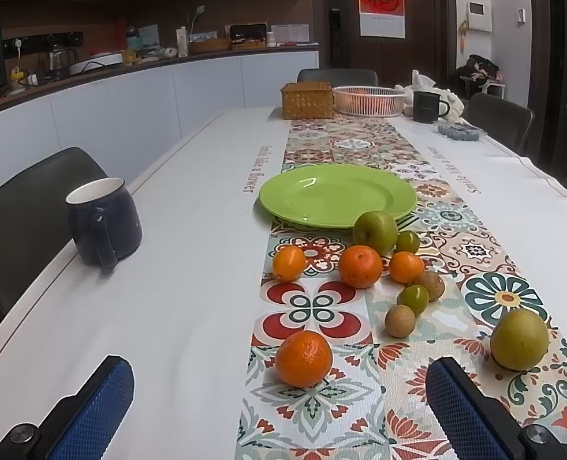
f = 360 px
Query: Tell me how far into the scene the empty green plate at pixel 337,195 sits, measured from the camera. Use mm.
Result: The camera is 513 millimeters from the empty green plate at pixel 337,195.
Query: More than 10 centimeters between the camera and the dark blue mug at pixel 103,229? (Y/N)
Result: Y
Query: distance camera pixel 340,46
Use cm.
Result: About 227 centimeters.
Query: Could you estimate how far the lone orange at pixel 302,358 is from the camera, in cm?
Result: The lone orange at pixel 302,358 sits about 22 centimeters away.
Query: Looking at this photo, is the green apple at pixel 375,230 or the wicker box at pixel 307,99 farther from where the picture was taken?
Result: The wicker box sits farther back.
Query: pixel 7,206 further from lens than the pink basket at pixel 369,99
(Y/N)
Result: N
